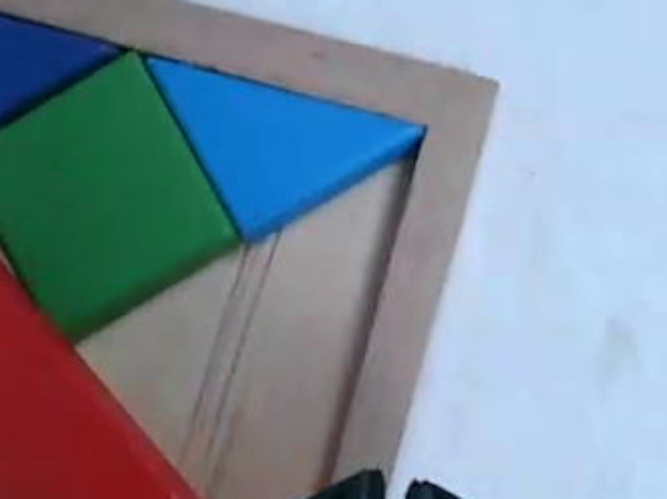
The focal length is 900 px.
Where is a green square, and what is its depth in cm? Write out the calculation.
Position in the image: (100, 204)
Edges: (42, 103), (155, 291)
Span in the image = √((155 - 42)² + (291 - 103)²) = 219 px
True span ≈ 3.8 cm
Depth = focal length × true span / span in the image = 900 × 3.8 / 219 = 15.6 cm
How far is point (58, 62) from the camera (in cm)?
15.3
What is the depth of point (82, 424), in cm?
15.1
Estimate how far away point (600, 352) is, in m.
0.150
